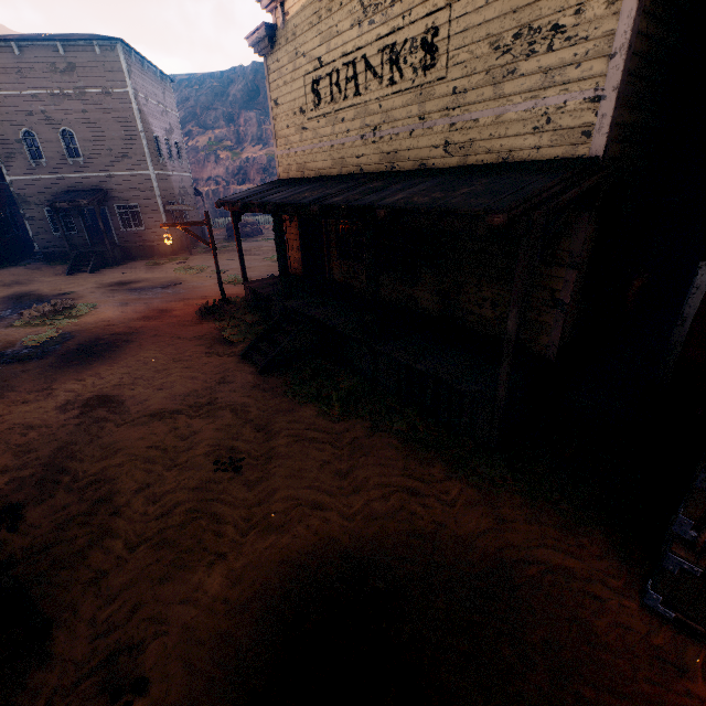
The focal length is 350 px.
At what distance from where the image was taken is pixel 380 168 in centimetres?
838

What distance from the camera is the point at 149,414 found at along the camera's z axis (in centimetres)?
720

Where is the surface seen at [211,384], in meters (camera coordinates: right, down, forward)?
(-3.28, 0.73, 8.17)

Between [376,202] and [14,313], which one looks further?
[14,313]

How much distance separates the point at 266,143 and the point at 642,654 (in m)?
54.2

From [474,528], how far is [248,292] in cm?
1057

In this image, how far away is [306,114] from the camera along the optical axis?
395 inches

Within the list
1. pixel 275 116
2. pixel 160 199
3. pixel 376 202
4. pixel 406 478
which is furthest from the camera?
pixel 160 199

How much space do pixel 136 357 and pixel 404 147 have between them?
8.66m

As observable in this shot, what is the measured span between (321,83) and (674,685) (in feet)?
39.8

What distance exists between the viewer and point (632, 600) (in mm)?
3707

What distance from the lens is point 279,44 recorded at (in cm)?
1003

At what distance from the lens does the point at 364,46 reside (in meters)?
7.71

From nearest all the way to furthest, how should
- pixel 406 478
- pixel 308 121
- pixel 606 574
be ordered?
pixel 606 574, pixel 406 478, pixel 308 121

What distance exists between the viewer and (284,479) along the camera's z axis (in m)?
5.47

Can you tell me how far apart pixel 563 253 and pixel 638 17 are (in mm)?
2884

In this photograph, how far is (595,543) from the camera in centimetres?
432

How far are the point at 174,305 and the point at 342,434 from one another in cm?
1071

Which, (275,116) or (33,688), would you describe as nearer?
(33,688)

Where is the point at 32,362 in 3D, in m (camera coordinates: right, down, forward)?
(-8.83, 0.26, 9.73)

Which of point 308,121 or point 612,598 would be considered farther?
point 308,121

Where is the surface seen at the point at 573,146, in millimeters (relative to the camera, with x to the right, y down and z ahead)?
(3256, -3060, 5223)

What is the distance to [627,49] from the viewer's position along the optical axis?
175 inches
